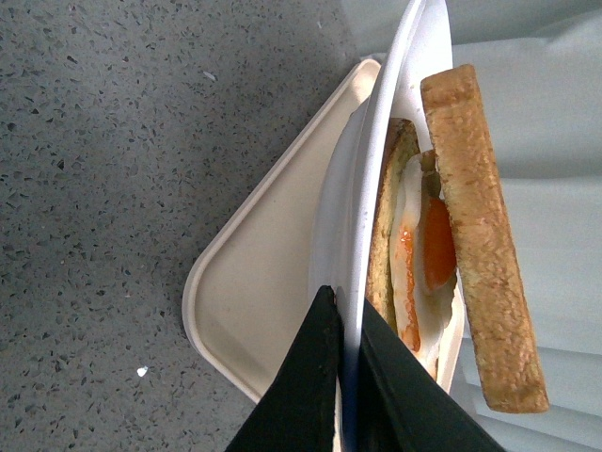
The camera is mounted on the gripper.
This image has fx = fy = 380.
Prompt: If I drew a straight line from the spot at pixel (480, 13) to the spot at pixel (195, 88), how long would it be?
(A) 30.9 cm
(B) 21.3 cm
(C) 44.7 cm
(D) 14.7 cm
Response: B

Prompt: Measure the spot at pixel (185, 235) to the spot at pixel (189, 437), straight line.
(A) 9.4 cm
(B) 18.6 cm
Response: A

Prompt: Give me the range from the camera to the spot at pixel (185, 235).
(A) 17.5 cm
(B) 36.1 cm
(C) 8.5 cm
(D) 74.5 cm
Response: A

